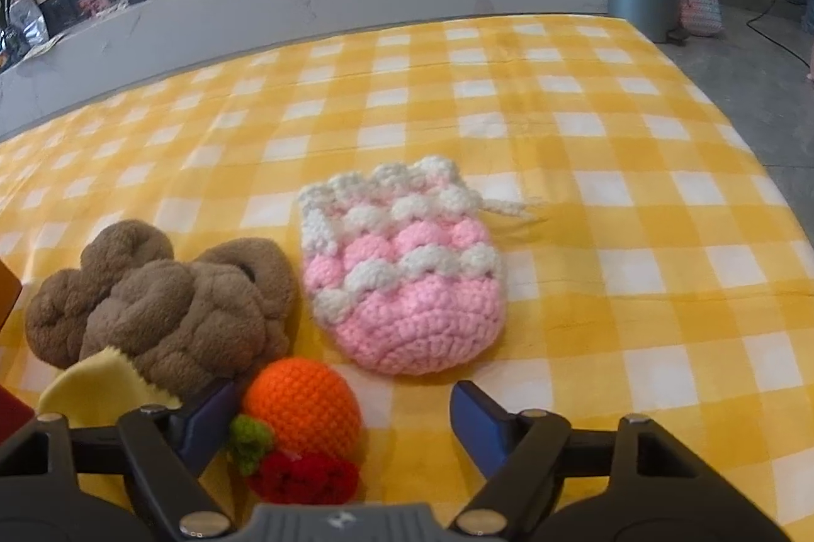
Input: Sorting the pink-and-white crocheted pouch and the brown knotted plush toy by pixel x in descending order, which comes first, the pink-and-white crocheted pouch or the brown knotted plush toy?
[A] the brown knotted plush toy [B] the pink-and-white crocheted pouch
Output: B
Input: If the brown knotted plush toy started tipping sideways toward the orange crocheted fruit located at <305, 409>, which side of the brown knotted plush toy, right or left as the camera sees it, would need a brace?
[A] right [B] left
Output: A
